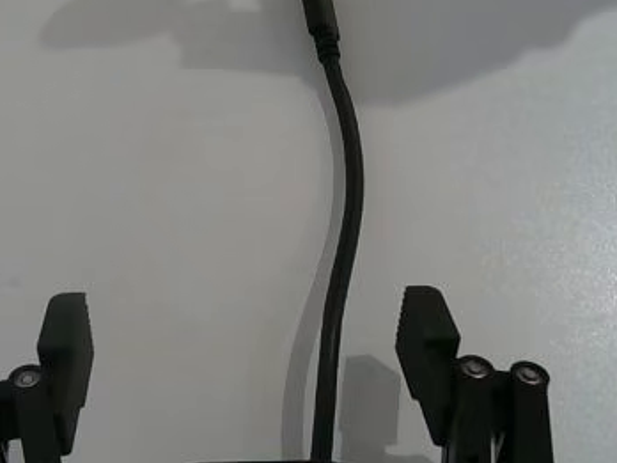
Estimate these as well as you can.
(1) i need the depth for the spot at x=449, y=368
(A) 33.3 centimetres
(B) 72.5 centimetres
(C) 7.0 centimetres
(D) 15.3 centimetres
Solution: D
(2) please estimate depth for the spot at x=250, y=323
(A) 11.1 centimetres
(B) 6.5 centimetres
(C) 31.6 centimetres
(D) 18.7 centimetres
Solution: D
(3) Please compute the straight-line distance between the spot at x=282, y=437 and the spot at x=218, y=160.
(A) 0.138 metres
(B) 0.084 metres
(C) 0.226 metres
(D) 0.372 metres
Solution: B
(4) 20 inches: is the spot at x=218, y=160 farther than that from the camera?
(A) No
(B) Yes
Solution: A
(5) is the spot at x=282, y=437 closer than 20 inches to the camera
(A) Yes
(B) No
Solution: A
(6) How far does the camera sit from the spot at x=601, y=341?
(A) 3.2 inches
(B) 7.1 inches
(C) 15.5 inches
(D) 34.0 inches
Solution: B
